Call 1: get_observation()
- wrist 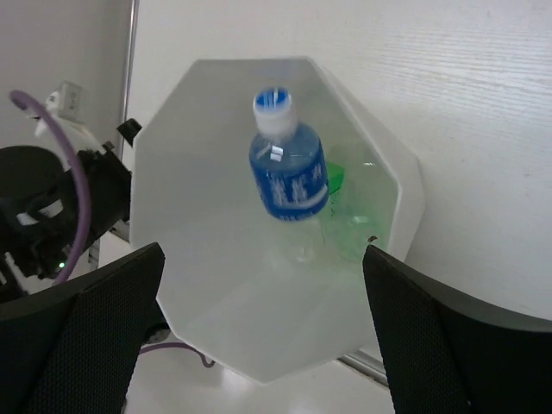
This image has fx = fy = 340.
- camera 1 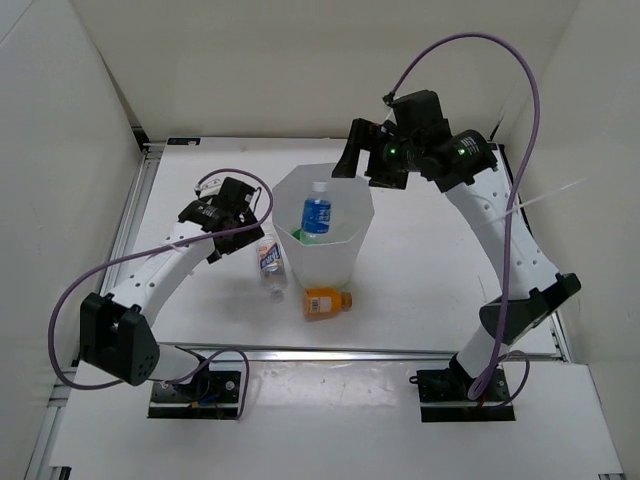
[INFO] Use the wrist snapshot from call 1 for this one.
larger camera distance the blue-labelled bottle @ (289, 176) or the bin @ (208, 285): the bin
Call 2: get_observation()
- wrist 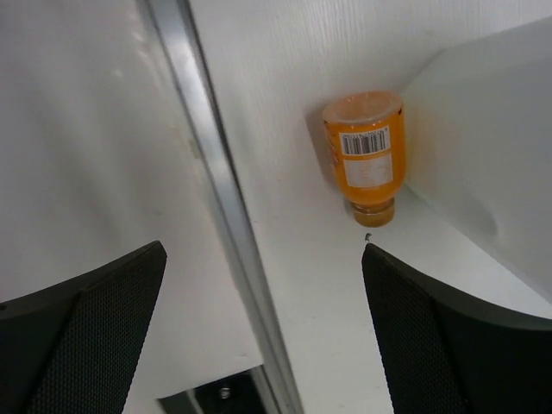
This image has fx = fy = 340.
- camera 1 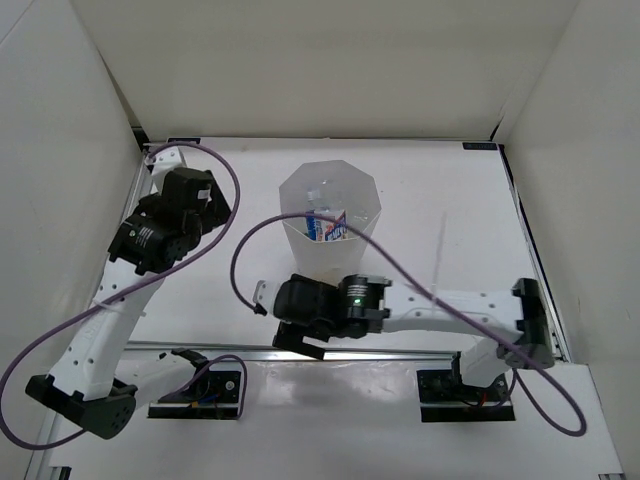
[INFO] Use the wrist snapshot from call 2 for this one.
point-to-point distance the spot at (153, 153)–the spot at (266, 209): 112 mm
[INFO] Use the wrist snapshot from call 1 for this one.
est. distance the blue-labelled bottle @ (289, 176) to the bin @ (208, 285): 129 mm
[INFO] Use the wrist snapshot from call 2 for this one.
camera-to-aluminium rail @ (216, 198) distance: 308 mm
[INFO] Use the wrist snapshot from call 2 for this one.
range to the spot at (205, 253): 322 mm
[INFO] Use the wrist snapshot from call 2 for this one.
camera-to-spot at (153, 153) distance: 278 mm
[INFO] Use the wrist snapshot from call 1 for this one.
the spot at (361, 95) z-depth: 445 mm
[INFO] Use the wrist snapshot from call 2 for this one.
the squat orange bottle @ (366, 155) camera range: 254 mm
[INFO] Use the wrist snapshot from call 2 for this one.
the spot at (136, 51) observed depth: 249 mm
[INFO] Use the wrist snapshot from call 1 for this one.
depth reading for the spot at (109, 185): 332 mm
